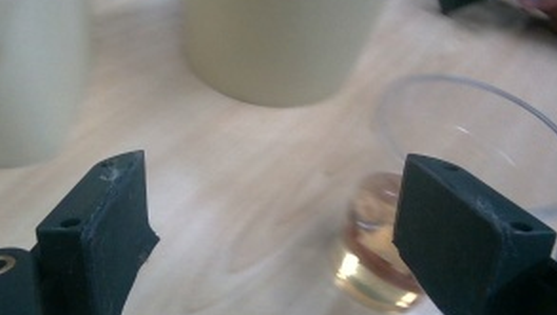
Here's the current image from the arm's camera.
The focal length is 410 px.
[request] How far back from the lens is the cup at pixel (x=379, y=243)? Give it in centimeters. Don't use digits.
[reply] twenty centimetres
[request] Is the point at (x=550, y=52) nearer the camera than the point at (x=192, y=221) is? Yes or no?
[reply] no
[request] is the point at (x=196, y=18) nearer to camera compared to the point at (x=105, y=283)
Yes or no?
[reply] no
